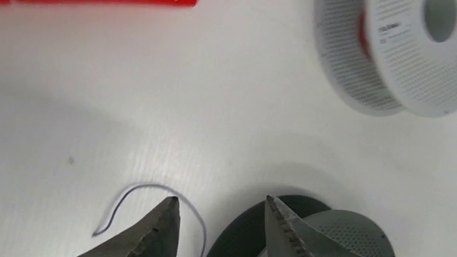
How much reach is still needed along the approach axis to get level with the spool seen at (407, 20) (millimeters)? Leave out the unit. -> 215
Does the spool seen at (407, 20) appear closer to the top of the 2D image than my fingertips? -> yes
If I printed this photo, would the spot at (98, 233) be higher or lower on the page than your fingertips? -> lower
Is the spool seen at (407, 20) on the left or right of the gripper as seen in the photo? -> right
